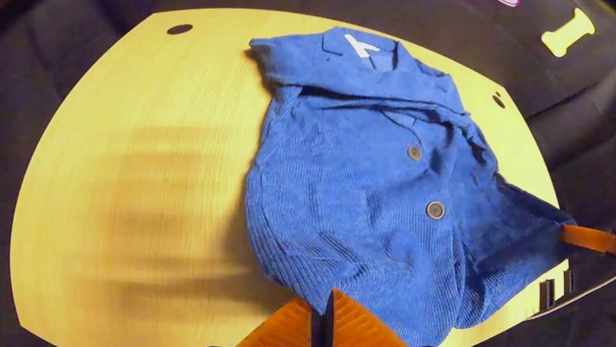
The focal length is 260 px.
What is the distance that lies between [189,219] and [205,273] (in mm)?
71

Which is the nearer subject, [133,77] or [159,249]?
[159,249]

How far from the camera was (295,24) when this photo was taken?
18.99 inches

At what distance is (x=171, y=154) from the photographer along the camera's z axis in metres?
0.296

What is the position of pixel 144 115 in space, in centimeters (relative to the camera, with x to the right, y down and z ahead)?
(-24.8, -11.1, 32.1)

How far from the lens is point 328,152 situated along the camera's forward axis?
0.324 m

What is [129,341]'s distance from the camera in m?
0.174

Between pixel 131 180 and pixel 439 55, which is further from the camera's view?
pixel 439 55

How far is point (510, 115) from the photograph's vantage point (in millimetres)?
556

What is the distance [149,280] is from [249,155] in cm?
21.0

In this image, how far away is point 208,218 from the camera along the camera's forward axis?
26.7 cm

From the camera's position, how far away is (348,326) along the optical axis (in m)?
0.093

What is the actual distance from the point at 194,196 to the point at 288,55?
0.896 ft

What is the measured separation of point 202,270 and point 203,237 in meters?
0.042

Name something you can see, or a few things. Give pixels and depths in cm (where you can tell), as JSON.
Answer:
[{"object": "blue corduroy shirt", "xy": [369, 185]}, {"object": "yellow wooden table", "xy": [132, 185], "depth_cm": 26.9}]

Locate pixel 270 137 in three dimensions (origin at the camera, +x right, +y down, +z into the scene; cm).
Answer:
(-4.7, -5.1, 31.2)

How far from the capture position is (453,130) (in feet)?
1.332

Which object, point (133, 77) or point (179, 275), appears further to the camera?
point (133, 77)
